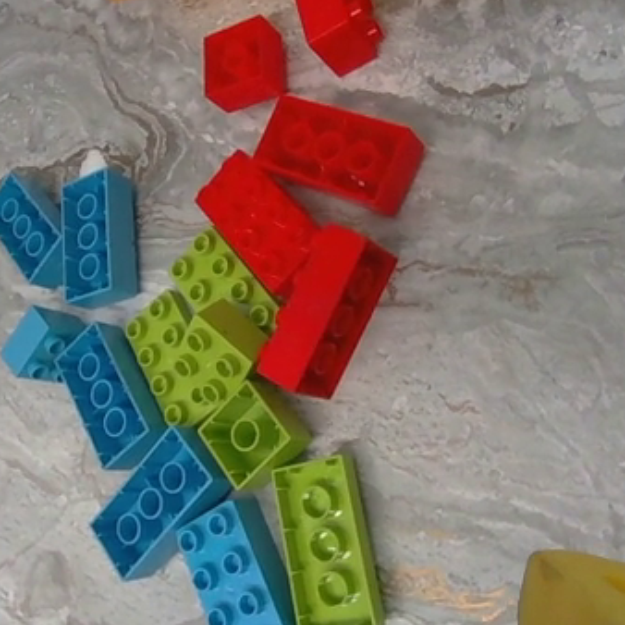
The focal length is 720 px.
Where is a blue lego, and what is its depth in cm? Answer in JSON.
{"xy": [232, 557], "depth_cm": 28.4}
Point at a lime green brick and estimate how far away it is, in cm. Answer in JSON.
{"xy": [318, 498], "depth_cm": 28.1}
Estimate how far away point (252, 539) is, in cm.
28.6
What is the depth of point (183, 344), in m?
0.303
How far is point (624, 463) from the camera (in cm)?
23.4
